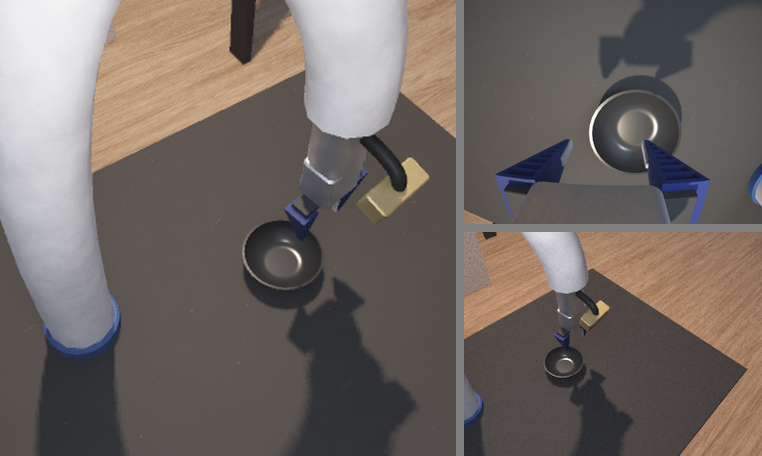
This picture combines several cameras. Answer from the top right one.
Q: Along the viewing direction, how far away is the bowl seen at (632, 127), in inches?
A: The bowl seen at (632, 127) sits about 9.6 inches away.
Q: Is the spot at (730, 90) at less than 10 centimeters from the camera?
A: No
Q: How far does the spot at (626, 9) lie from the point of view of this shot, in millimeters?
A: Its depth is about 209 millimeters.
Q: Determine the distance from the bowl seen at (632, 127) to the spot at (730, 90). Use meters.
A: Looks like 0.138 meters.
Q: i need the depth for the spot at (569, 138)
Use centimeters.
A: Depth: 26.0 centimeters.
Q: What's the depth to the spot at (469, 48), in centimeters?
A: 23.3 centimeters from the camera.
